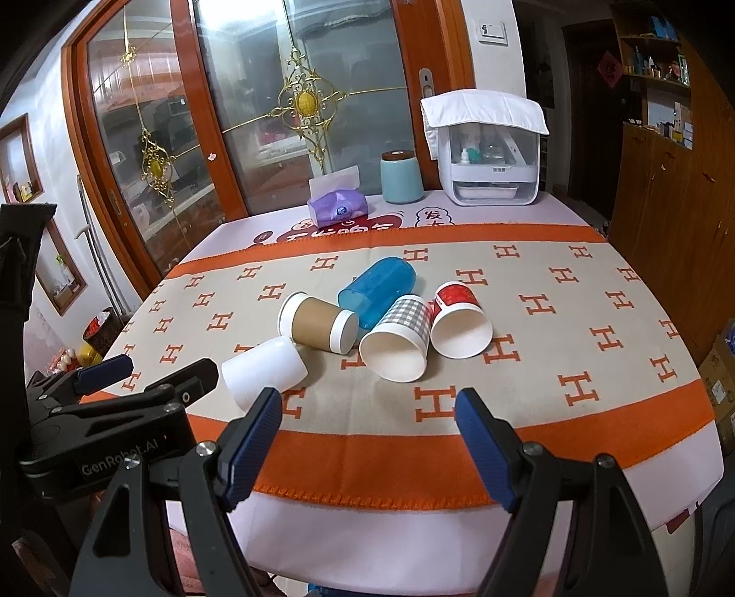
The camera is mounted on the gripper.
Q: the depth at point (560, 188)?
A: 239.4 cm.
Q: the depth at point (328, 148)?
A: 73.7 cm.
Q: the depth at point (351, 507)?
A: 21.1 cm.
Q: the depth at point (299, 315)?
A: 32.3 cm.
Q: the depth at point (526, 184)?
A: 56.8 cm.
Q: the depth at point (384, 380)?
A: 31.1 cm.
